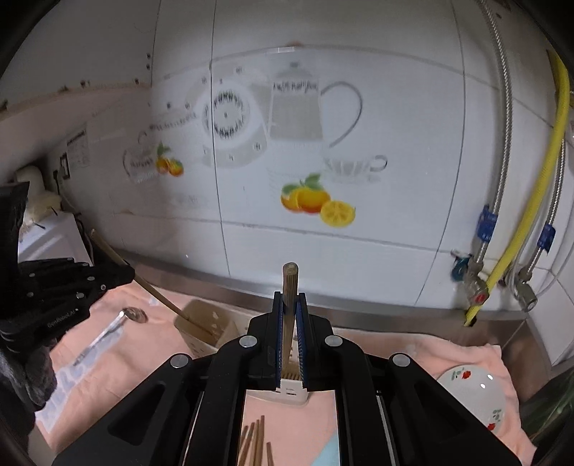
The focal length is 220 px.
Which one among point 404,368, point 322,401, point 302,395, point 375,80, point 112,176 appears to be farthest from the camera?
point 112,176

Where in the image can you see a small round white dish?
(473, 398)

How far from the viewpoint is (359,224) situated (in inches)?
11.12

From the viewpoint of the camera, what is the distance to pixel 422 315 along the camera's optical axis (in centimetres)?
30.2

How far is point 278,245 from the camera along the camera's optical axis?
13.09 inches

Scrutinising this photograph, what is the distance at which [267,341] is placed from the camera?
83mm

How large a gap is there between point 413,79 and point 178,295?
54.2 centimetres

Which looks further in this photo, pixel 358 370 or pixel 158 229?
pixel 158 229

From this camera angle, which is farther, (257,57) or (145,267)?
(145,267)

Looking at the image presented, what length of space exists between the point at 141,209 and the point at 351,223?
1.300ft

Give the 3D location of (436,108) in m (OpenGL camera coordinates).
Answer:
(0.177, 0.159, -0.178)

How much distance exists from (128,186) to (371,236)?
46.1 centimetres

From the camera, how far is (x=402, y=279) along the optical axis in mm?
302

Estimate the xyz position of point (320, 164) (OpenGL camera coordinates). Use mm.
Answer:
(42, 97, -257)

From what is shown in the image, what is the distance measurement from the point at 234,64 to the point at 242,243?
0.888 ft

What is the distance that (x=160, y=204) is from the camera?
0.359 metres

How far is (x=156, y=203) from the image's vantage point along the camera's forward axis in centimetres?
36.1

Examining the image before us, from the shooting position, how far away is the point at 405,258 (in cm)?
28.5
